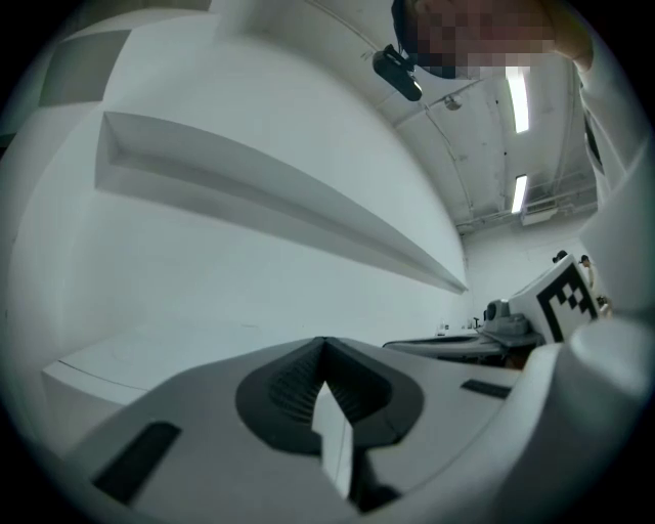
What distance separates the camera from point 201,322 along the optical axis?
31.6 cm

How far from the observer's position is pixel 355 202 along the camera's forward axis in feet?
1.740

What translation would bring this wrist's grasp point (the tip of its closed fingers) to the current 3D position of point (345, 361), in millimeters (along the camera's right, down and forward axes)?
(3, 6, -28)

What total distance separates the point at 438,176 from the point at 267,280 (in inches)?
117.12

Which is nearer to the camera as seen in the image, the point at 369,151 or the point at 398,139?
the point at 369,151

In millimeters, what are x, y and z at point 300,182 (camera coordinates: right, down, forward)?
(-82, -249, 448)

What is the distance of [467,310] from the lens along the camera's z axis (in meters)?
3.122

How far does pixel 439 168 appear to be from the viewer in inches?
74.09

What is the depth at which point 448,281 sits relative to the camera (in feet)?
6.770

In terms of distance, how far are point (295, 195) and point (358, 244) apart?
15.41 inches

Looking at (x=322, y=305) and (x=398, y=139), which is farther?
(x=398, y=139)

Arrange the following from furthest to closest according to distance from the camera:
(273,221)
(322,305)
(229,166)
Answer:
(322,305) > (273,221) > (229,166)

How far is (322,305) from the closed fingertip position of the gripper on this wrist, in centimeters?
46.3

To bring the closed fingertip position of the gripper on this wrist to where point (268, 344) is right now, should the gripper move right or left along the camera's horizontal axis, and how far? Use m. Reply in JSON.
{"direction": "left", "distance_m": 0.180}

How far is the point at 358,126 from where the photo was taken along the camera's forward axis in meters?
0.743

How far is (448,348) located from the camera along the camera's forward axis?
8.9 cm

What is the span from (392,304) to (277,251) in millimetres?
723

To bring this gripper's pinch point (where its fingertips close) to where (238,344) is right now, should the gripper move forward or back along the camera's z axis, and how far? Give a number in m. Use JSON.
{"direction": "forward", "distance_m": 0.252}

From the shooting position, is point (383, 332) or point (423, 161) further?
point (423, 161)

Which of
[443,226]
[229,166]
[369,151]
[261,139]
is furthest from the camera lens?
[443,226]

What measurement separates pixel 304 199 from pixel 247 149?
0.251 meters

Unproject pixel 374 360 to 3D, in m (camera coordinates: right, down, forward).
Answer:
(0.025, 0.053, 0.072)

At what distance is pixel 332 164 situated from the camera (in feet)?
1.605

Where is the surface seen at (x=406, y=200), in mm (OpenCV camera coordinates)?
(530, -413, 916)

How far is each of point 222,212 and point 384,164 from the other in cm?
90.1

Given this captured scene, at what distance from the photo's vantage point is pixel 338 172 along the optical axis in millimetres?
501

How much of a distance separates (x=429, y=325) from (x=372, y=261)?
1.042 metres
